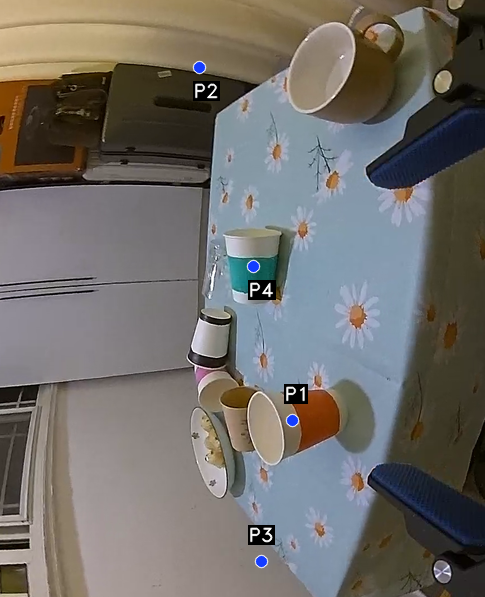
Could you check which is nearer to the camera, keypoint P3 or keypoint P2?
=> keypoint P3
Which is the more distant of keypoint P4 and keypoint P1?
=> keypoint P4
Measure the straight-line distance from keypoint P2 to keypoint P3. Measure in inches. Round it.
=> 65 in
